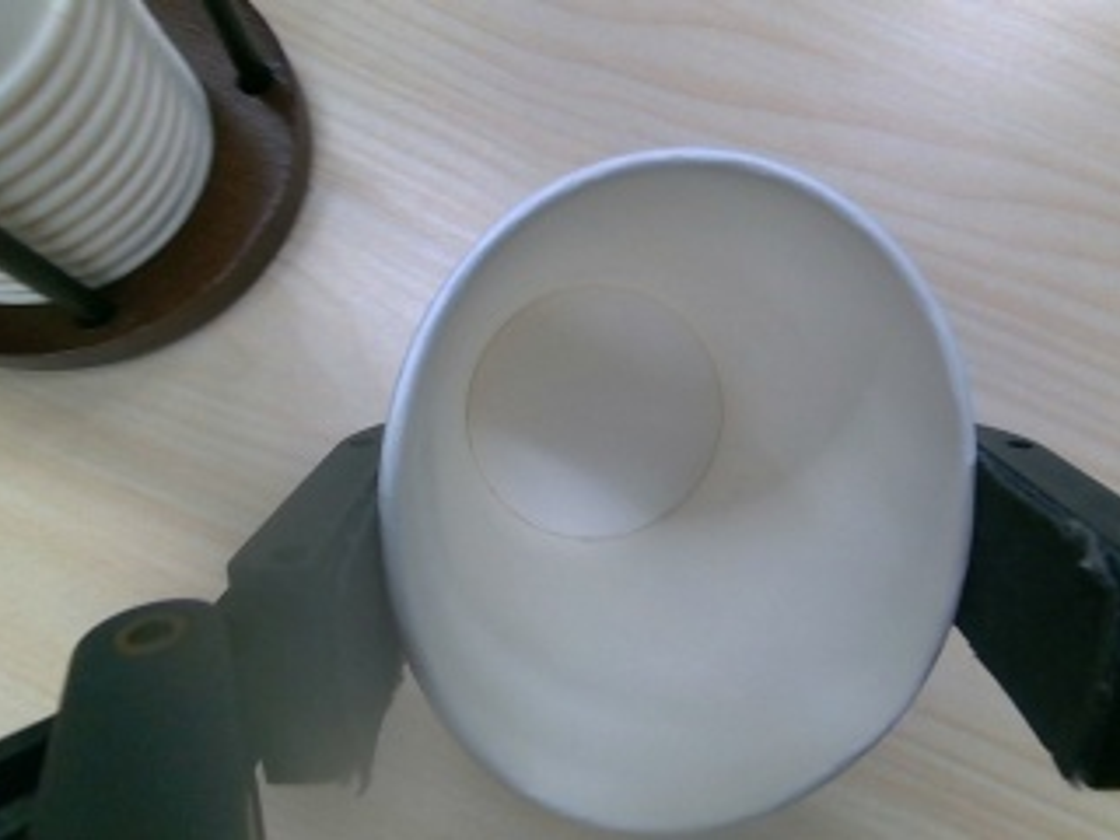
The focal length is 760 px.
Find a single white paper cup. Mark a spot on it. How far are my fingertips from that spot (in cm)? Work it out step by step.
Where the fingertips would meet: at (670, 478), depth ≈ 11.2 cm
Single white paper cup: at (677, 474), depth ≈ 14.9 cm
Forward = object depth - fingertip depth = 14.9 - 11.2 = 3.7 cm
Right of the fingertips ≈ 0.4 cm
Down from the fingertips ≈ 0.2 cm
Straight-line distance = √(forward² + right² + down²) = √(3.7² + 0.4² + 0.2²) = 3.7 cm
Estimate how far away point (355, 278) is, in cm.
17.7
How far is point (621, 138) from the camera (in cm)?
18.9
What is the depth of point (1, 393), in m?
0.17
